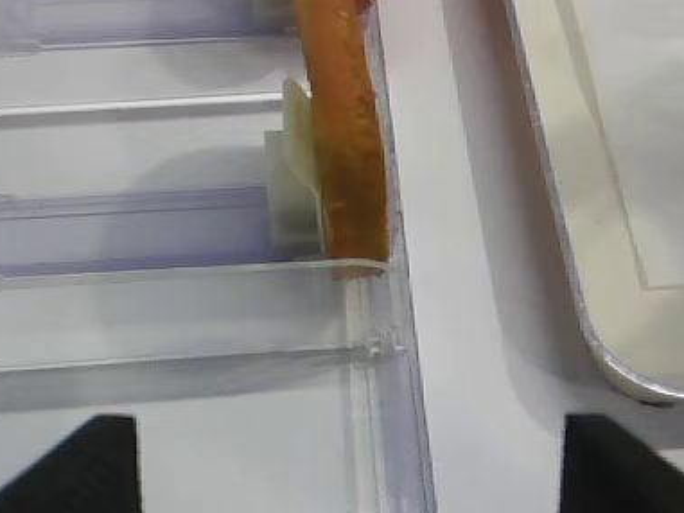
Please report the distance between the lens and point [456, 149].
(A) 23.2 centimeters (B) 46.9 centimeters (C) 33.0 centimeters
(C) 33.0 centimeters

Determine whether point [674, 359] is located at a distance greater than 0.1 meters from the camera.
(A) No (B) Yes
(B) Yes

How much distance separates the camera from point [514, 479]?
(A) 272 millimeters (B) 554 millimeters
(A) 272 millimeters

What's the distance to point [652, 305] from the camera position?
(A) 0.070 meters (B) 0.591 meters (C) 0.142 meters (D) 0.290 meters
(D) 0.290 meters

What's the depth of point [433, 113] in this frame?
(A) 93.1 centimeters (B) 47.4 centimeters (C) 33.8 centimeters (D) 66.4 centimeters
(C) 33.8 centimeters

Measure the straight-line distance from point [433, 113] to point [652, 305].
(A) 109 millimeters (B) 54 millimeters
(A) 109 millimeters

